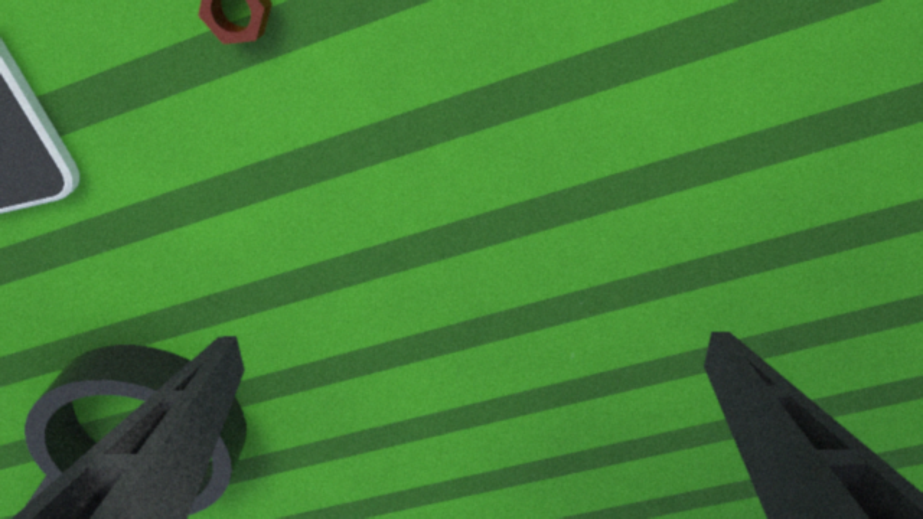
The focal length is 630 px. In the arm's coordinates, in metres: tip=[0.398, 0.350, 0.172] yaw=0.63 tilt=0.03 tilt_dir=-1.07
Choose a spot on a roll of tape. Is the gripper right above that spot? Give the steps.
Roll of tape: at (121, 378)
Where the gripper would land: (471, 144)
Error right in the picture ≈ -0.151 m
Error up in the picture ≈ -0.095 m
Picture right, in the arm's axes = (cos(yaw), sin(yaw)) = (cos(0.63), sin(0.63)) = (0.808, 0.589)
Picture up, in the arm's axes = (-sin(yaw), cos(yaw)) = (-0.589, 0.808)
Move = error right · picture right + error up · picture up = -0.151 · (0.808, 0.589) + (-0.095) · (-0.589, 0.808) = (-0.066, -0.166) m
New position = tip + move = (0.398, 0.350) + (-0.066, -0.166) = (0.332, 0.184) m
Distance to move = √((-0.066)² + (-0.166)²) = 0.179 m
Lined up (within 0.02 m)? 0.179 ≥ 0.02, so no
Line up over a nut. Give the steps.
Nut: at (228, 28)
Where the gripper would land: (471, 144)
Error right in the picture ≈ -0.080 m
Error up in the picture ≈ 0.045 m
Picture right, in the arm's axes = (cos(yaw), sin(yaw)) = (cos(0.63), sin(0.63)) = (0.808, 0.589)
Picture up, in the arm's axes = (-sin(yaw), cos(yaw)) = (-0.589, 0.808)
Move = error right · picture right + error up · picture up = -0.080 · (0.808, 0.589) + 0.045 · (-0.589, 0.808) = (-0.091, -0.011) m
New position = tip + move = (0.398, 0.350) + (-0.091, -0.011) = (0.307, 0.339) m
Distance to move = √((-0.091)² + (-0.011)²) = 0.092 m
Lined up to begin with (within 0.02 m)? 0.092 ≥ 0.02, so no
